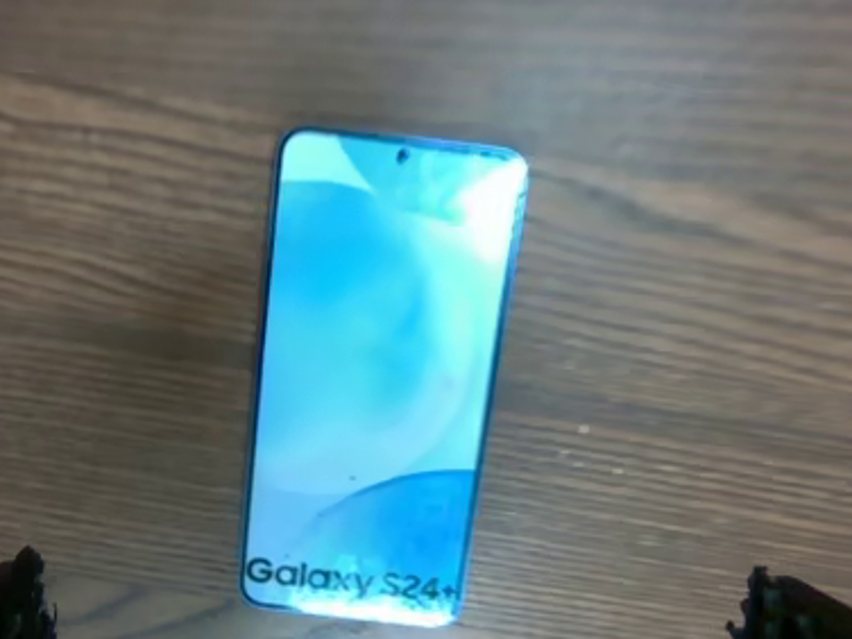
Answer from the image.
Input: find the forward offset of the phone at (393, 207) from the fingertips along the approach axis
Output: 14.7 centimetres.
